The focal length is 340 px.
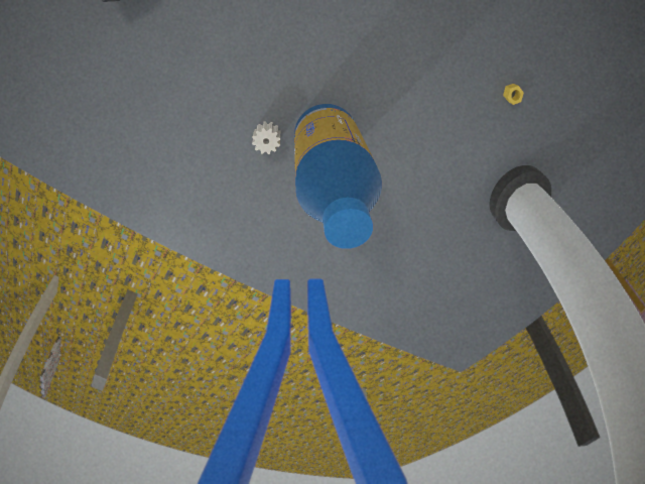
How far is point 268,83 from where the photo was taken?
0.980ft

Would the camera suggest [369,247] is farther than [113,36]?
Yes

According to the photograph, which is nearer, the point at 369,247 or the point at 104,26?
the point at 104,26

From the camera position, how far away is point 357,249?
43.5 cm

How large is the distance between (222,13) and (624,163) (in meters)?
0.57

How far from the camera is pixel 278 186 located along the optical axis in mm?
370

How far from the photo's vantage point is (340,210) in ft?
0.66

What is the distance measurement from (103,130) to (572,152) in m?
0.57

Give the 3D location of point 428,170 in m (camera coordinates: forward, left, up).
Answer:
(0.371, -0.121, 0.080)

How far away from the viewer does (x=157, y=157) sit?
0.33m

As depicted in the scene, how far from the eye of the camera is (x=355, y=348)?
2231 millimetres

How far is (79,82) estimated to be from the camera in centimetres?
26.6

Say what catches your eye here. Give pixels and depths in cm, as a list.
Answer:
- gear (265, 141): 32.2 cm
- nut (517, 94): 31.1 cm
- bottle (336, 174): 22.0 cm

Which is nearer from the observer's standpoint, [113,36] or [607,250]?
[113,36]

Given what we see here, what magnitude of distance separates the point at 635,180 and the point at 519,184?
280 millimetres

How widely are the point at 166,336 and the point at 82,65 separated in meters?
2.11

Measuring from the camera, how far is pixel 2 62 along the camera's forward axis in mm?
226

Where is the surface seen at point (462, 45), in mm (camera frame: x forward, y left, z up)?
(283, -140, 193)
